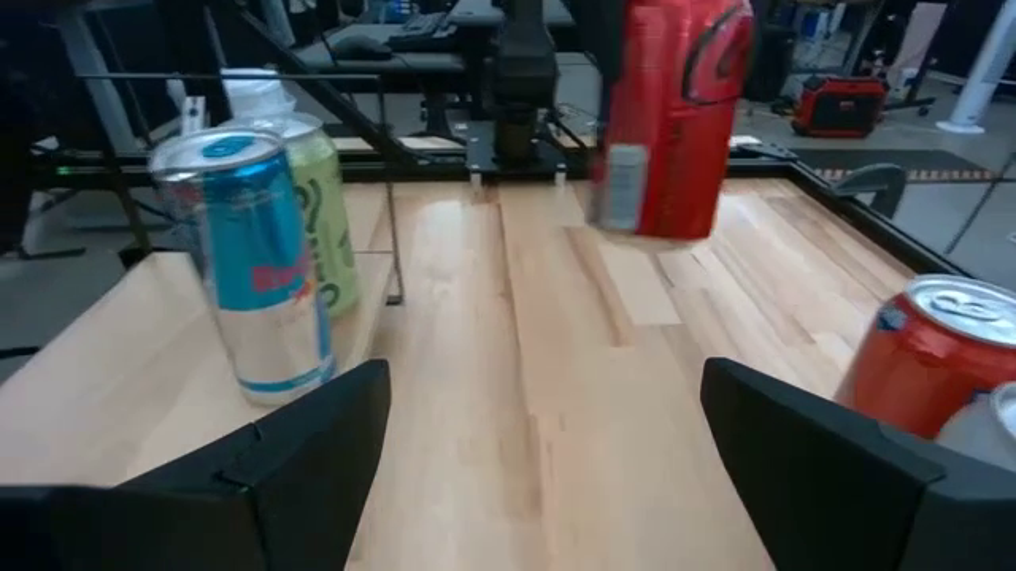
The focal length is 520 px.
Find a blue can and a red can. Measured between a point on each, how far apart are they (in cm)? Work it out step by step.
Blue can: pixel (259, 275), depth ~ 22.8 cm
Red can: pixel (661, 167), depth ~ 23.7 cm
Gap across the image ~ 18.8 cm
Depth gap = 23.7 - 22.8 = 0.9 cm
Straight-line distance = sqrt(gap across the image**2 + depth gap**2) = sqrt(18.8**2 + 0.9**2) = 18.8 cm
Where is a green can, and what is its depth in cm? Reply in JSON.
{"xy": [311, 153], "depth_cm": 27.7}
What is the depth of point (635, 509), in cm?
27.4
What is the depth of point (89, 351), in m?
0.312
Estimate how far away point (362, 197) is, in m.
0.611
